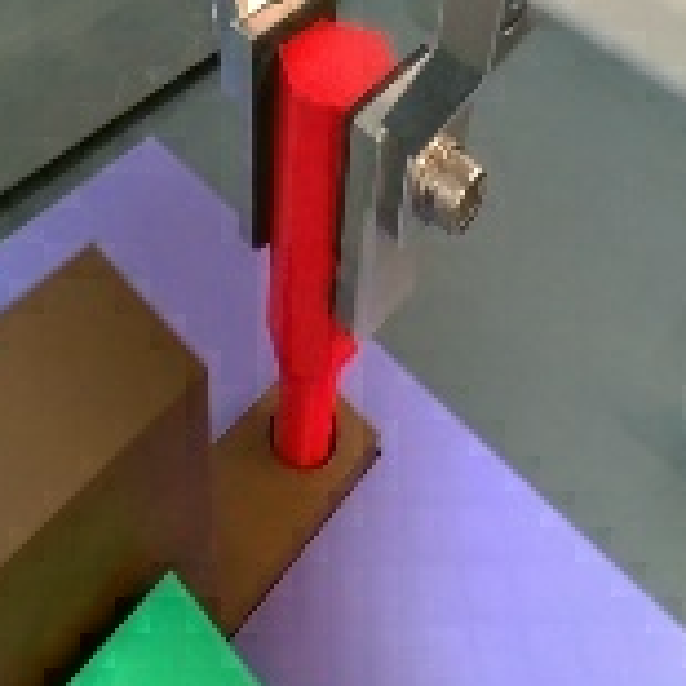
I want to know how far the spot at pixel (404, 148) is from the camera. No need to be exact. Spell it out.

One hundred twenty millimetres.

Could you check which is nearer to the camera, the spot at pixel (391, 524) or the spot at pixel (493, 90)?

The spot at pixel (391, 524).

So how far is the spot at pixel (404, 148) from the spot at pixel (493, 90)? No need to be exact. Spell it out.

Three hundred one millimetres.

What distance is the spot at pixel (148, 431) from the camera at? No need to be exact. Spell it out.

One hundred millimetres.

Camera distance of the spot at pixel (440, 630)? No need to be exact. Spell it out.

One hundred seventy-four millimetres.

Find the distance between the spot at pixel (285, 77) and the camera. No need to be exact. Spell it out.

One hundred twenty-eight millimetres.

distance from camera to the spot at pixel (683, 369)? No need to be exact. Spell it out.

Three hundred seven millimetres.

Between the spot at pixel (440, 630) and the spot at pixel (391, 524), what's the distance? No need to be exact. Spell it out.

Twenty-five millimetres.

